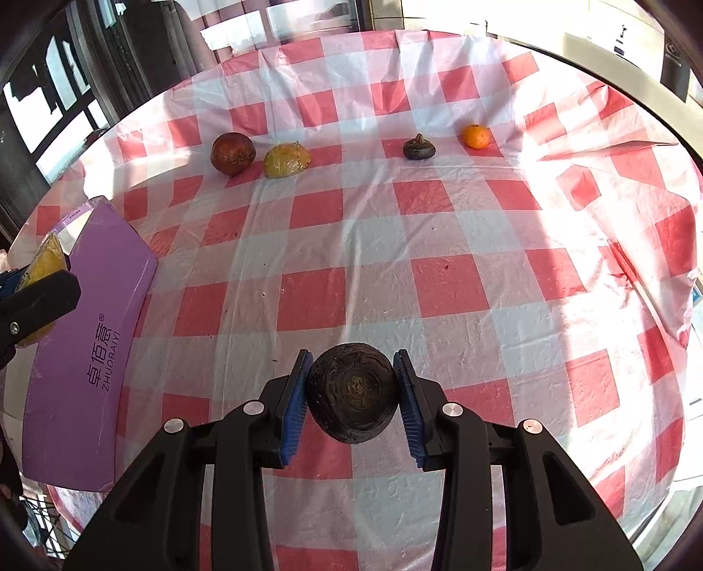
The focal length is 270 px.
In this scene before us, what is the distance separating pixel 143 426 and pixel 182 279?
163mm

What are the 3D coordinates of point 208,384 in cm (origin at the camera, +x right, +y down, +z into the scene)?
(-11.9, 7.6, 19.1)

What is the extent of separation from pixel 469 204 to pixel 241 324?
253mm

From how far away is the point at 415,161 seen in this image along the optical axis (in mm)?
307

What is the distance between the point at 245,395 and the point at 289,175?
267 millimetres

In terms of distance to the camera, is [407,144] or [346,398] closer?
[346,398]

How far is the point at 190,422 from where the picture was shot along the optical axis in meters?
0.175

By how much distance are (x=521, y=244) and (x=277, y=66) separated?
39.1cm

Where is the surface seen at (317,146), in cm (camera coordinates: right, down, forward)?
(-5.1, -21.4, 35.6)

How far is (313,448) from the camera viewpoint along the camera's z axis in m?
0.159

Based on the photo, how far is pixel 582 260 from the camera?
0.668ft

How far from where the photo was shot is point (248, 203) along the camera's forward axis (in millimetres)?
306

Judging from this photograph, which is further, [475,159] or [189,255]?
[475,159]

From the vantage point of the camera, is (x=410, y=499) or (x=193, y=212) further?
(x=193, y=212)

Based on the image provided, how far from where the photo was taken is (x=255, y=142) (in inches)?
14.26

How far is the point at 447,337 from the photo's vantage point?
18.9 centimetres

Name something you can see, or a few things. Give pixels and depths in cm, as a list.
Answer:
- dark mangosteen (419,147): 29.3 cm
- wrapped yellow fruit (288,160): 30.7 cm
- small orange (475,136): 29.7 cm
- dark round fruit (353,391): 9.7 cm
- red-and-white checkered cloth (439,286): 21.2 cm
- red-brown pomegranate (233,154): 31.3 cm

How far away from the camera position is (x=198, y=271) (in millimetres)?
259
